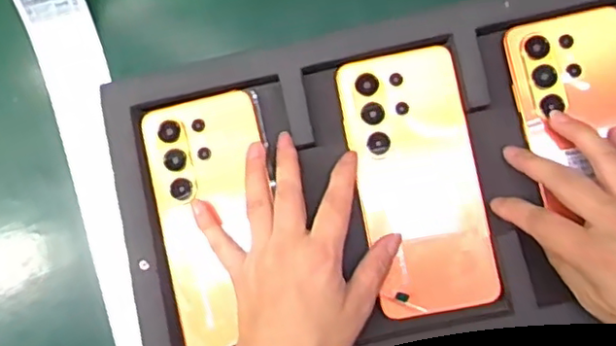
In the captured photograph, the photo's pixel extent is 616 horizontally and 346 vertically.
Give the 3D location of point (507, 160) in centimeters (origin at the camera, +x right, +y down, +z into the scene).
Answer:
(13.0, -0.8, 41.0)

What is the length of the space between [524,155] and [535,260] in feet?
0.222

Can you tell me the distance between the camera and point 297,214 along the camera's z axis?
393mm

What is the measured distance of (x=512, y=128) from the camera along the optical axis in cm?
41.5

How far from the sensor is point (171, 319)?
0.409 m

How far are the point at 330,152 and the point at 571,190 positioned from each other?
0.152m

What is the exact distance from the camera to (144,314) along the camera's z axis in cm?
40.7

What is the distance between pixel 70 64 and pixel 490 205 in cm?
30.8

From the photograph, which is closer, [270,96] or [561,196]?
[561,196]

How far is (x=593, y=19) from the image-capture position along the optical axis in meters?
0.407

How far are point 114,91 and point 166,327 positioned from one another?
0.523 feet

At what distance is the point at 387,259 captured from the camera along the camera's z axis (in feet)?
1.285

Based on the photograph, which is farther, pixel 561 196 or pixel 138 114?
pixel 138 114

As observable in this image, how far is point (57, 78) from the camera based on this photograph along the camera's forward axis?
44.6cm

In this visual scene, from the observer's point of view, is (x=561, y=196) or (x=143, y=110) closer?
(x=561, y=196)

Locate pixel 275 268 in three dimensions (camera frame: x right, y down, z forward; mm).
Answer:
(-20, 57, 376)

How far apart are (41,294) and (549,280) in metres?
0.345

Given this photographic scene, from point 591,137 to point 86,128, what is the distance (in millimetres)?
339

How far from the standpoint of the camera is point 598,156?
375 millimetres

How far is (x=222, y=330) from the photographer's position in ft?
1.341

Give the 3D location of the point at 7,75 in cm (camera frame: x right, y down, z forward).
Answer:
(-21.9, -7.1, 45.7)
